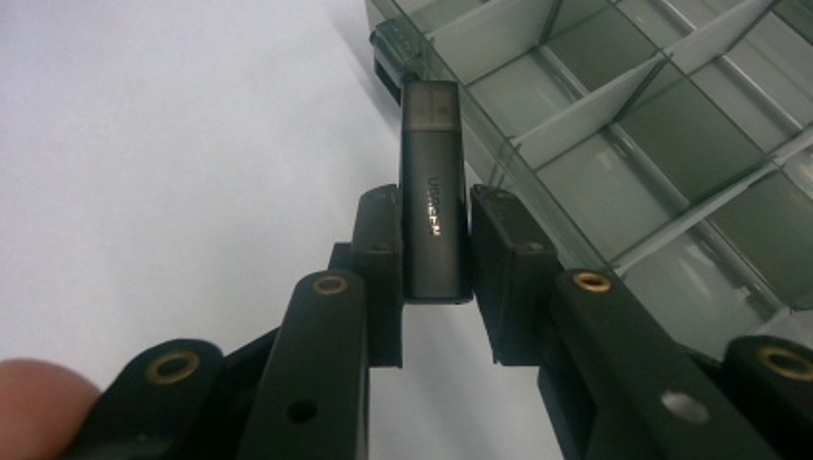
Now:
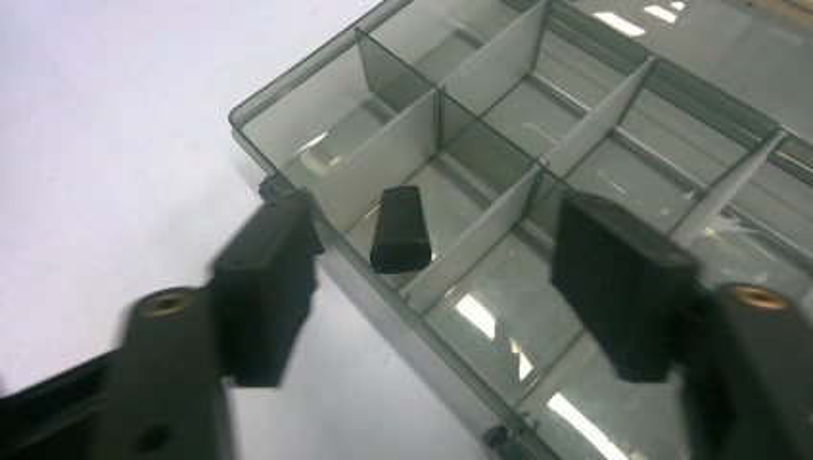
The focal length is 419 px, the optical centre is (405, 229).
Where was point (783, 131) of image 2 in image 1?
out of view
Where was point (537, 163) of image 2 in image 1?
[661, 53]
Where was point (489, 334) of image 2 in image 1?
hidden
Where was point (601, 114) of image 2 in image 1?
[730, 21]
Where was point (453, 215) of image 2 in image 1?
[544, 107]
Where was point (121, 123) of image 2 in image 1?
out of view
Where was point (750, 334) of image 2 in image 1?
on the gripper
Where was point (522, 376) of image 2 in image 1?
hidden
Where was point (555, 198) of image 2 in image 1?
[663, 95]
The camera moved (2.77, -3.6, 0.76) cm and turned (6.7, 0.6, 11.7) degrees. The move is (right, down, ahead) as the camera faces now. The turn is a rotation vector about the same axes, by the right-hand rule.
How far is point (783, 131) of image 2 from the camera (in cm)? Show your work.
Same point in image 1: out of view, so can't triangulate
Depth by eye ≈ 13.2 cm
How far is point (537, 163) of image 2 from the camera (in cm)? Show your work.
Same point in image 1: (661, 53)
Lens distortion: small
With the camera's turn undone = (661, 53) rotated by (-6.7, -0.6, -11.7) degrees = (609, 64)
Shift in y = 64 - 163 = -99 px
Pixels from centre = 64 - 229 = -165 px
Depth = (focal length × move down - pixels from centre × move ahead) / shift = (419 × (-3.6) - (-165) × 0.76) / (-99) = (-1508.4 - (-125.4)) / (-99) = -1383 / (-99) = 14.0 cm
